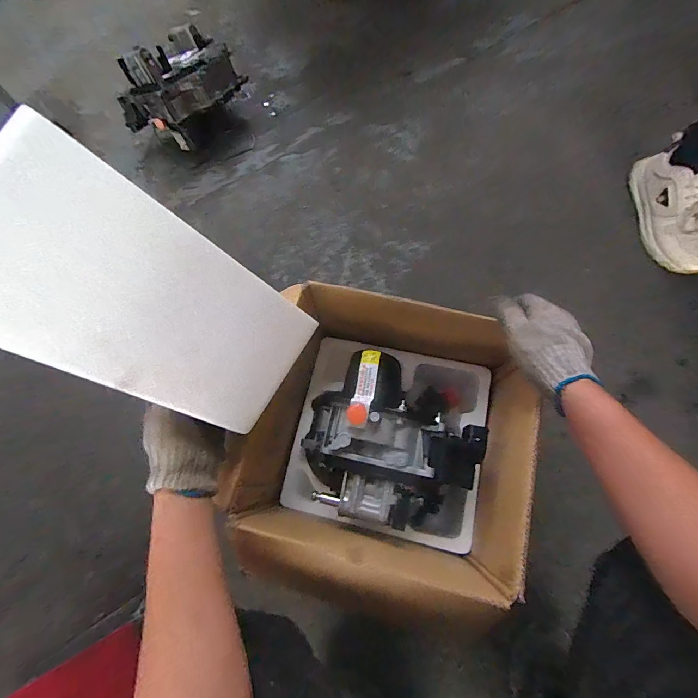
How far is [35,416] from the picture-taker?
0.777m

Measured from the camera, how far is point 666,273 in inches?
30.23

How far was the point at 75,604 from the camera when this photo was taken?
0.731 metres

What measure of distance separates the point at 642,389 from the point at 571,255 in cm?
30.5

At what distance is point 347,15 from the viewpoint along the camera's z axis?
3.445 feet

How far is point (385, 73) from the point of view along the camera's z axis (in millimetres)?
1040

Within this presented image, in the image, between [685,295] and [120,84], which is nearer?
[685,295]

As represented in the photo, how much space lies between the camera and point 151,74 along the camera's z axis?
0.808 meters

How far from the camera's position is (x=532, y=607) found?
0.579 meters

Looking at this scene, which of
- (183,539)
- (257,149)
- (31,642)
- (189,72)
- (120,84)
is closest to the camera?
(183,539)

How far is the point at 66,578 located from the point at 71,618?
0.248 feet

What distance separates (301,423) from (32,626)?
648 mm

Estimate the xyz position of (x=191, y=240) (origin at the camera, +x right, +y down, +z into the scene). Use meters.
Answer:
(-0.132, -0.091, 0.302)

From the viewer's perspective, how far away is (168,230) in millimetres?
290

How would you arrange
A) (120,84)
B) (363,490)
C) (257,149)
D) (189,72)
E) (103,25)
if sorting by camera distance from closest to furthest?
(363,490)
(189,72)
(257,149)
(120,84)
(103,25)

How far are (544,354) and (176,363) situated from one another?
368mm

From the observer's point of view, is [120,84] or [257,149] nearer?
[257,149]

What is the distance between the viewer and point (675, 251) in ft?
2.484

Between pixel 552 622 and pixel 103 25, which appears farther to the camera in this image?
pixel 103 25

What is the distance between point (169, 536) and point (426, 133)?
971 millimetres

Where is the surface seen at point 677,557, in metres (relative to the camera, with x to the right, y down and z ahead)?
(0.265, 0.168, 0.290)

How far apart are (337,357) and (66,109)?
105.8cm

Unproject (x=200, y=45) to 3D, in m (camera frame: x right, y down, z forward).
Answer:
(-0.357, -0.728, 0.862)
